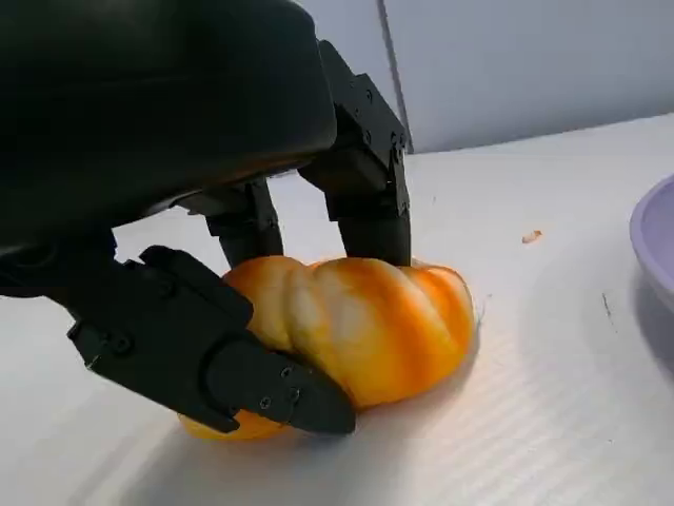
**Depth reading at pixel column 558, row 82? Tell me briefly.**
That's 38 centimetres.

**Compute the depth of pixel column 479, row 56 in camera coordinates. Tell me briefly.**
39 centimetres, roughly.

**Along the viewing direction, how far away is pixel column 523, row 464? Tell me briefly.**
11 centimetres, roughly.

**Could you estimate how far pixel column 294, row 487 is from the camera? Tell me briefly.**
About 12 centimetres.

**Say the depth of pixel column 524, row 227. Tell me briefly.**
It's 23 centimetres away.

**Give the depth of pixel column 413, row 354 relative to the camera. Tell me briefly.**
It's roughly 13 centimetres from the lens.

